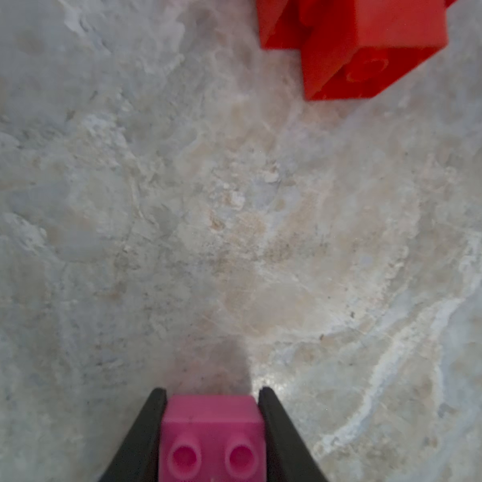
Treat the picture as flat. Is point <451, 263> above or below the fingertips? above
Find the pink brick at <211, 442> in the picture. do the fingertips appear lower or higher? higher
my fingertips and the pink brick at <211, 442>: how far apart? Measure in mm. 17 mm
